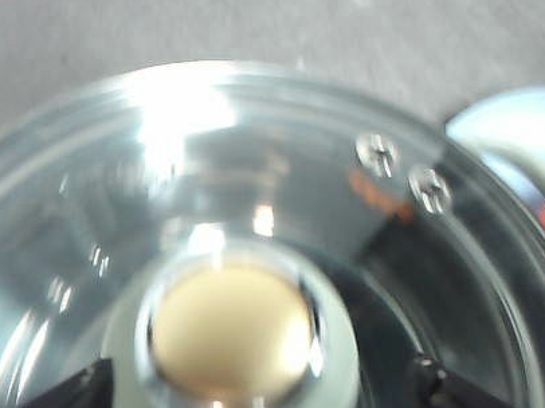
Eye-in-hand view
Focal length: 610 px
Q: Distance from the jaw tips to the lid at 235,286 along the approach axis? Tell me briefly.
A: Approx. 20 mm.
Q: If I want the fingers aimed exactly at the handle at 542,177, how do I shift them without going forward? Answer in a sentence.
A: The move is 114 mm to the right and 13 mm up.
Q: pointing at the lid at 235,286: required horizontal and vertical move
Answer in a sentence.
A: Move 6 mm to the left and 13 mm up.
